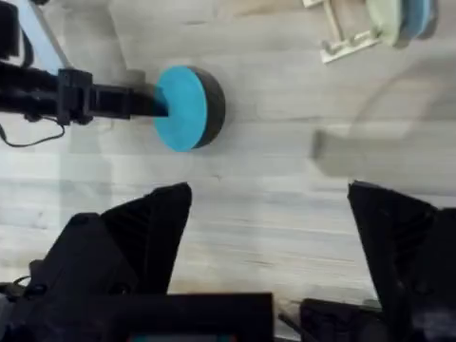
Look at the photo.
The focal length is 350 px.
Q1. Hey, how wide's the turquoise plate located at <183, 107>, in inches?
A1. Maybe 3 inches.

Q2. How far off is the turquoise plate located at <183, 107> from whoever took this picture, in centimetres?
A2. Estimated at 47 centimetres.

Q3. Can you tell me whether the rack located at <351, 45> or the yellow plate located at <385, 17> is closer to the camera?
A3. That's the yellow plate.

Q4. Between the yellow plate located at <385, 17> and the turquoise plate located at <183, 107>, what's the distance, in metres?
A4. Estimated: 0.27 metres.

